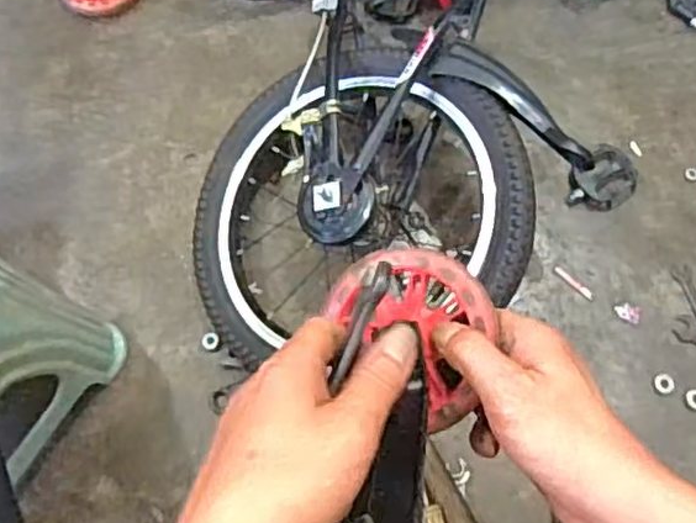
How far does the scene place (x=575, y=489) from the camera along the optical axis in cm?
36.0

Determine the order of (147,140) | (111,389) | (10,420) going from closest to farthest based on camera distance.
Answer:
(10,420) → (111,389) → (147,140)

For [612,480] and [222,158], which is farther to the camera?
[222,158]

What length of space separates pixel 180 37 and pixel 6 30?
0.234 meters

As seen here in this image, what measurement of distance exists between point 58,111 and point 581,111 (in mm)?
671

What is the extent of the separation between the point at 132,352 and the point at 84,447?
4.15 inches

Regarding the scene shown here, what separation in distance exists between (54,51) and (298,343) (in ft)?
2.568

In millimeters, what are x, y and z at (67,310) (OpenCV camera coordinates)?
(-281, 46, 792)

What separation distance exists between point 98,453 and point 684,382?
0.640 meters

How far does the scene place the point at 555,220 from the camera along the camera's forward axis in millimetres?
903

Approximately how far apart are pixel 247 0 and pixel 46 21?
0.868 feet

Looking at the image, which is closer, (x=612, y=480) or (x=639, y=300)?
(x=612, y=480)

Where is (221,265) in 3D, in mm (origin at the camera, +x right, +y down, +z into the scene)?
(-138, 2, 854)

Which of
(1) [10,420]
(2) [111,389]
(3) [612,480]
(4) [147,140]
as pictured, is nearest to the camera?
(3) [612,480]

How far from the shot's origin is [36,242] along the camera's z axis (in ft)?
3.006

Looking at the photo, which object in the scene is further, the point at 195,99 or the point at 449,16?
the point at 195,99

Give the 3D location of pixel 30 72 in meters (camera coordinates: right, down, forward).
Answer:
(-0.412, -0.249, 0.993)

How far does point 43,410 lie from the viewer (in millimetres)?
780

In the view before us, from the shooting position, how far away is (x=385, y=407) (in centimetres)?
35.8

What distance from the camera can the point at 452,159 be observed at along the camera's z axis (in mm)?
954

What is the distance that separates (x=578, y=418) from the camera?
0.368m

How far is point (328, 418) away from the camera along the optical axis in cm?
34.2

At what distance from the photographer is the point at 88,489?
0.827 meters
